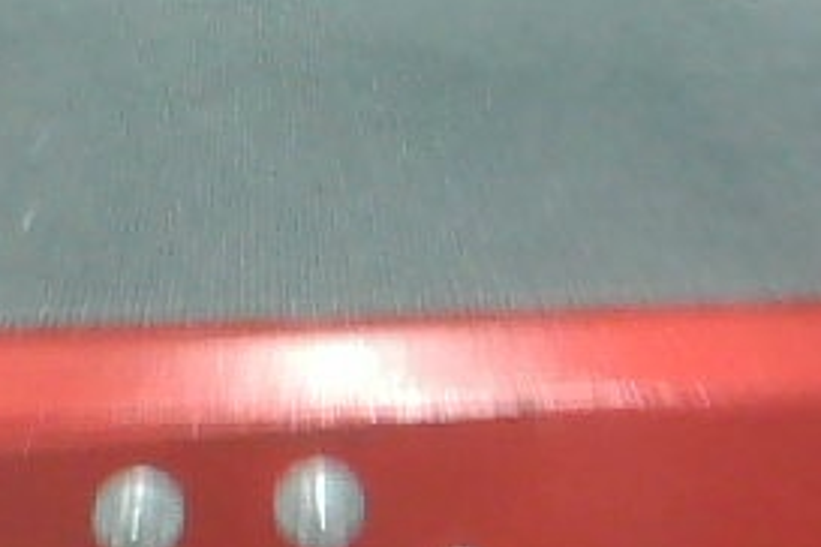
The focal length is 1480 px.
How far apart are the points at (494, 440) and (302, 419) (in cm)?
4.3
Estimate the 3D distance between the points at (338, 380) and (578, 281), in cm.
6.7
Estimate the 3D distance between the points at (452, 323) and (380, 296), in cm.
1.9
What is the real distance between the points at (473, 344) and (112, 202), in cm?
11.3
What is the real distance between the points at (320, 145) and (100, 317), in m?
0.106
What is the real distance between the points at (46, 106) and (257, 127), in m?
0.068
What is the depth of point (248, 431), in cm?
32.3
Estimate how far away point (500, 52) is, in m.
0.500
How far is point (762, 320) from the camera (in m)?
0.346
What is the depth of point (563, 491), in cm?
33.6
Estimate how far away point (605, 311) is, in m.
0.349
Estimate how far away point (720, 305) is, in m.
0.350
